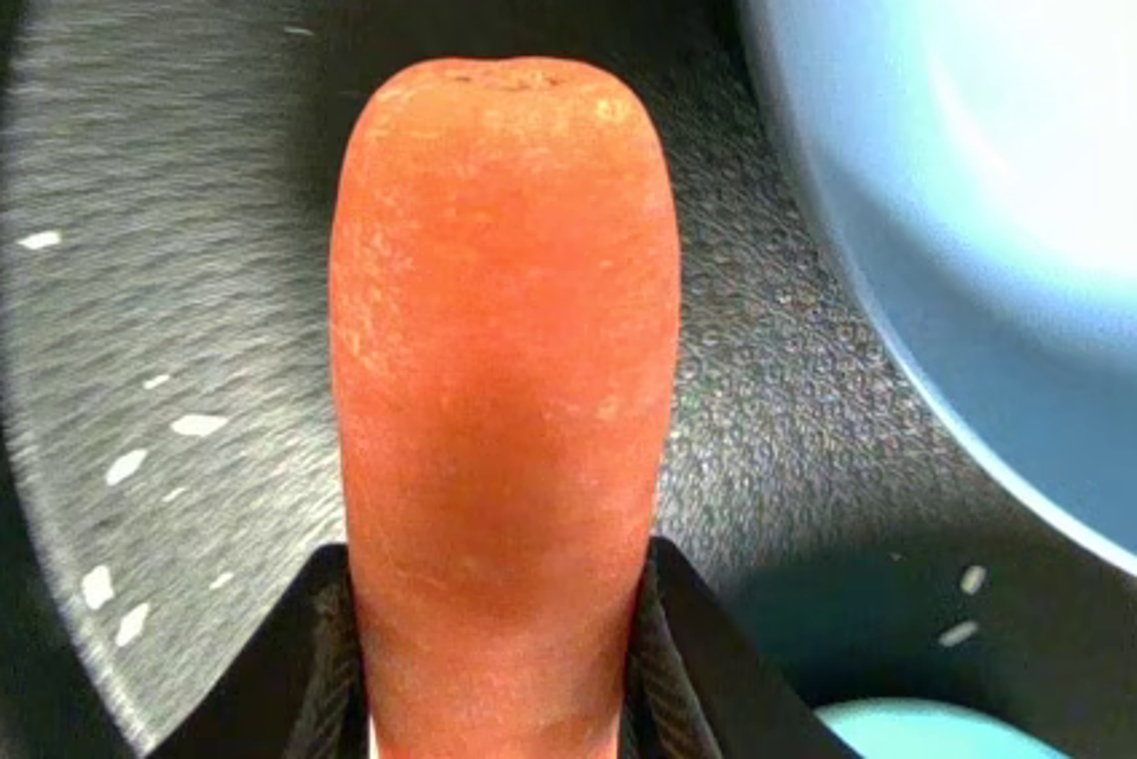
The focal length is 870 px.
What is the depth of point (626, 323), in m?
0.08
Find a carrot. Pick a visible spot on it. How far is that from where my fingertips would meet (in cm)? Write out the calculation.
Where the fingertips would meet: pixel (496, 586), depth ≈ 9.5 cm
Carrot: pixel (508, 218), depth ≈ 7.3 cm
Ahead = object depth - fingertip depth = 7.3 - 9.5 = -2.2 cm
Right of the fingertips ≈ 0.1 cm
Down from the fingertips ≈ -3.9 cm
Straight-line distance = sqrt(ahead^2 + right^2 + down^2) = sqrt((-2.2)^2 + 0.1^2 + (-3.9)^2) = 4.5 cm
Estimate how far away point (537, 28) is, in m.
0.14
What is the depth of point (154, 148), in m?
0.14
